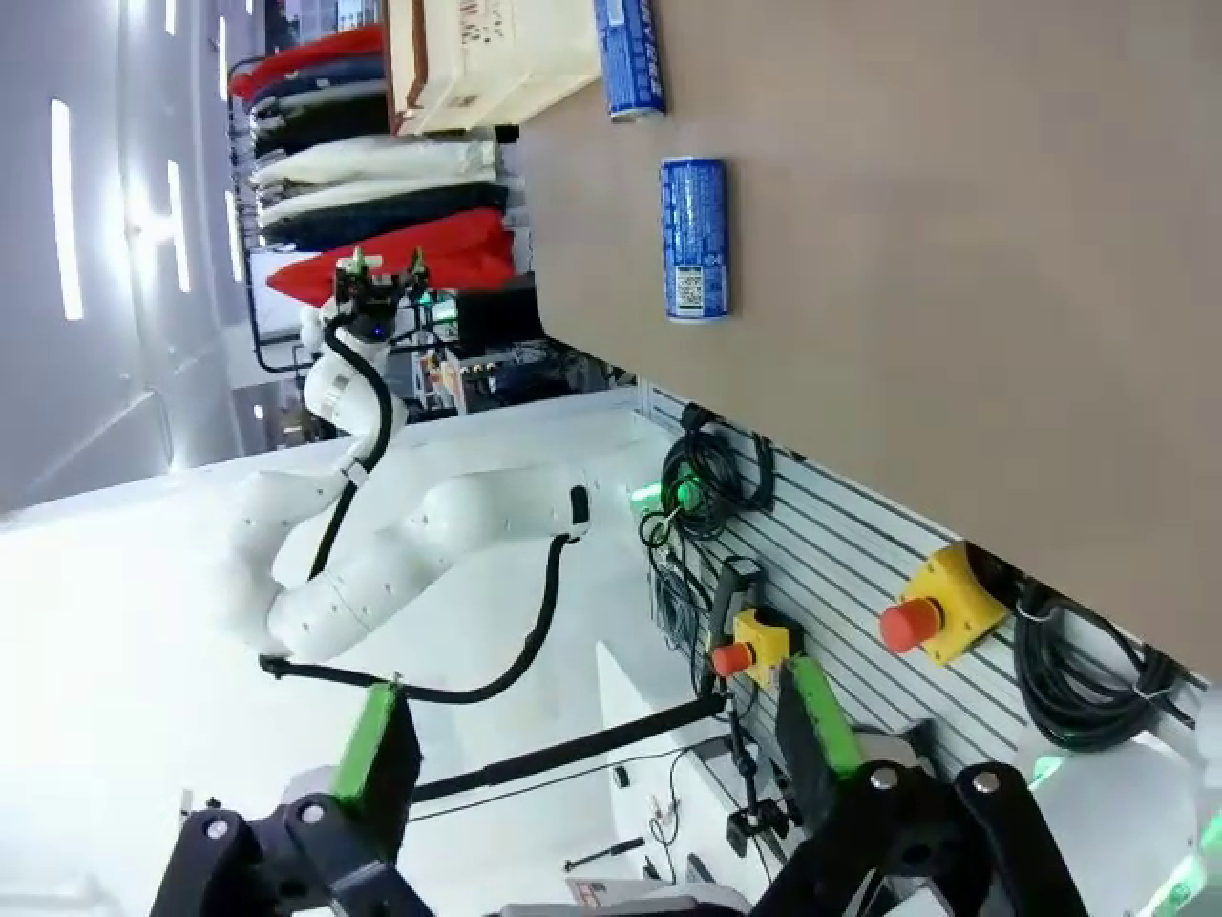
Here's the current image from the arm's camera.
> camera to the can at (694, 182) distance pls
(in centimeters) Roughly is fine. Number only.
50
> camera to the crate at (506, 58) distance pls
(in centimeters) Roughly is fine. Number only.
61
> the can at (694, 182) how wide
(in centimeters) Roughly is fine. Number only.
5
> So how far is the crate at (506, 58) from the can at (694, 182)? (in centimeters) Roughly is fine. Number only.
29
